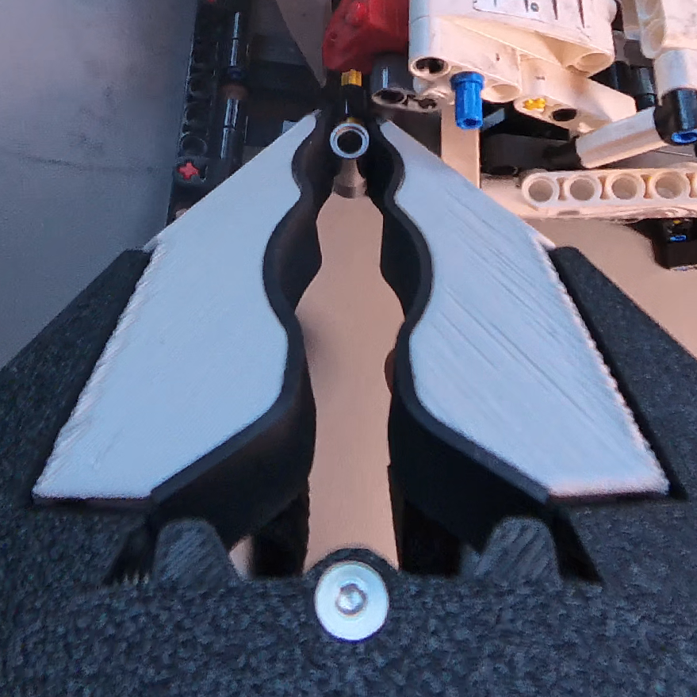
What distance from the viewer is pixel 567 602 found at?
58 mm

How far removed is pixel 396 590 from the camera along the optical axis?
0.194ft

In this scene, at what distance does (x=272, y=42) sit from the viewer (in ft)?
0.533

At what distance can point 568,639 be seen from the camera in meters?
0.056

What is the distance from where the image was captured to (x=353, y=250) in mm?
168

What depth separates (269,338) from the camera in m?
0.083

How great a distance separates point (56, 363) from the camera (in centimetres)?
8.1

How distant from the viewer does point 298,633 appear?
0.057 meters
